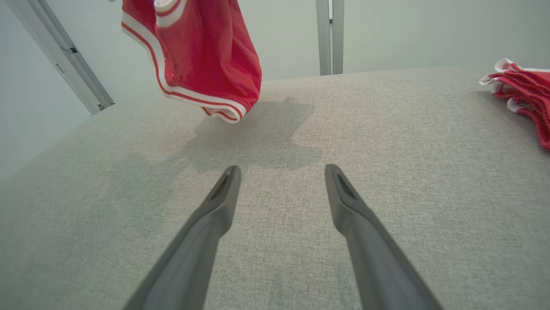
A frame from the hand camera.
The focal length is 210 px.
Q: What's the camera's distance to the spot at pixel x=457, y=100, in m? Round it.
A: 0.27 meters from the camera.
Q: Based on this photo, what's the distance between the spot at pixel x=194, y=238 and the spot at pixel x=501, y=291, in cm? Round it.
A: Around 19 centimeters.
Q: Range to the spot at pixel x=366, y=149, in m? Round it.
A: 0.23 meters.
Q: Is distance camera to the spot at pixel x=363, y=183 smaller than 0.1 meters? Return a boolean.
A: False
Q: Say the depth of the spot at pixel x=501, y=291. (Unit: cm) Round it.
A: Roughly 13 centimeters from the viewpoint.
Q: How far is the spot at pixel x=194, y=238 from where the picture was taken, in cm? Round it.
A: About 7 centimeters from the camera.
